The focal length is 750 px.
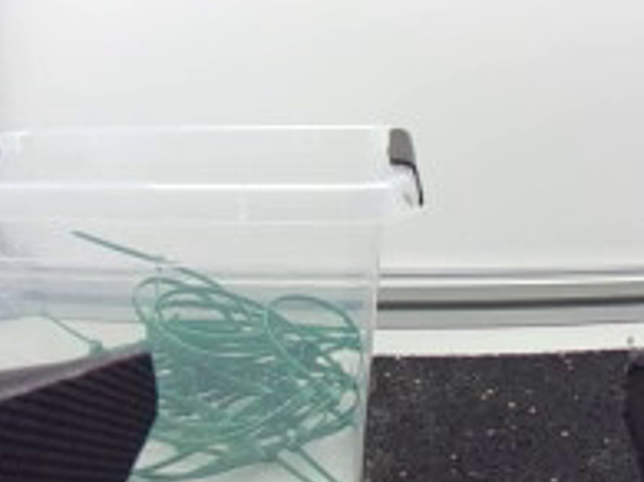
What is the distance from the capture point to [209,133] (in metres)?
0.482

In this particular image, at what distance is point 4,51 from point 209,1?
0.649ft

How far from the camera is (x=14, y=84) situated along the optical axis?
626 millimetres

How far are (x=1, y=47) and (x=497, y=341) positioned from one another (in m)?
0.496

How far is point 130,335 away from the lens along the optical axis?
355 mm

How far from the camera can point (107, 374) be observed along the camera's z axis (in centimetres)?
9.3

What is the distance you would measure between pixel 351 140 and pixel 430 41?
166 millimetres

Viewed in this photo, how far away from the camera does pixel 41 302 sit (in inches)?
13.86

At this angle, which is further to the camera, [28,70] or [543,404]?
[28,70]

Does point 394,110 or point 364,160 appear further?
point 394,110

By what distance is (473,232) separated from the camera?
2.074ft

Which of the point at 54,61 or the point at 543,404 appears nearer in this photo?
the point at 543,404

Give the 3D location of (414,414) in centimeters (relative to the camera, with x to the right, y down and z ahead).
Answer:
(5.5, 10.6, 44.7)

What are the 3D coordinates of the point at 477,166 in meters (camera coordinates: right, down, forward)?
(0.130, -0.062, 0.615)

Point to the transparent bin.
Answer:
(160, 209)

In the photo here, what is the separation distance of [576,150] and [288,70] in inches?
9.87

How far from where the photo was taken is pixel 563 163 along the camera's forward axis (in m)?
0.609

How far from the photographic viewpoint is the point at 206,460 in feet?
1.251
